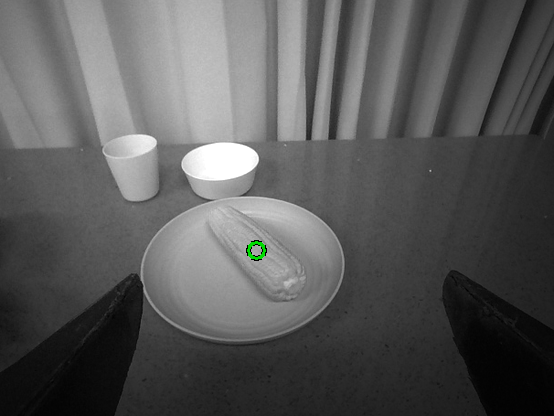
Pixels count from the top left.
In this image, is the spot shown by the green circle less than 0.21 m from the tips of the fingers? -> No
